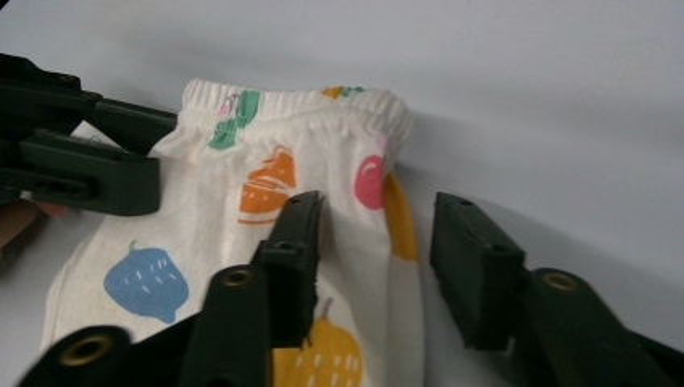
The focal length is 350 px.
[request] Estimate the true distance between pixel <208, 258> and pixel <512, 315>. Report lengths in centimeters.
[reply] 8.8 cm
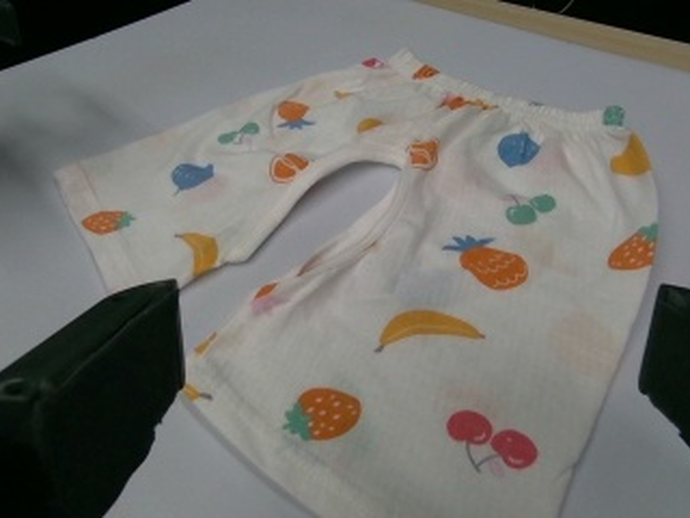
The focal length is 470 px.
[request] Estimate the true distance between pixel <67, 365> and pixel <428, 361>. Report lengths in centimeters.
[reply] 15.8 cm
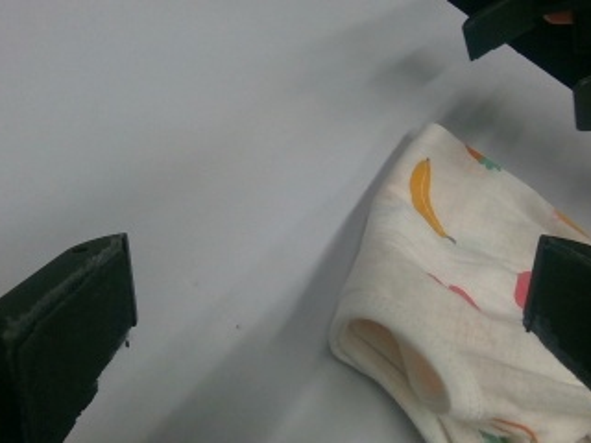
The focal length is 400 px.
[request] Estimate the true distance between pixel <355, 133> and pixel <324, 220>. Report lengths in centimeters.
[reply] 6.8 cm
